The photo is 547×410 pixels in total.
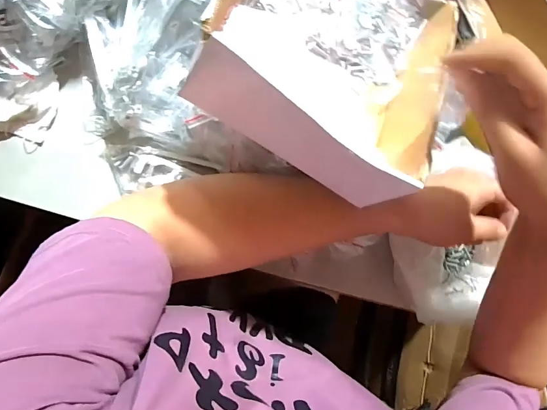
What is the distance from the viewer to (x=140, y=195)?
0.286 metres

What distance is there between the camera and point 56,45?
30.2cm

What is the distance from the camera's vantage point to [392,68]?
32.8 cm

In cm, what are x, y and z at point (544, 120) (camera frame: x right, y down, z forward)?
(14.8, -5.0, 18.0)

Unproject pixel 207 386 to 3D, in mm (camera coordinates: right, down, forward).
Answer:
(-45, 123, 251)

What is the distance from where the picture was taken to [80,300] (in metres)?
0.188

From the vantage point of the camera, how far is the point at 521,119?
19.4 cm

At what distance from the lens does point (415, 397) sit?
609 millimetres

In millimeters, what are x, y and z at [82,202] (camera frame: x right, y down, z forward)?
(-173, -5, 337)

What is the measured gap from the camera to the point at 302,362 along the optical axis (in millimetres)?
331

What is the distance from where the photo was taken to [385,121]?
0.310 m

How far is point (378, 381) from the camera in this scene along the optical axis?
716 mm
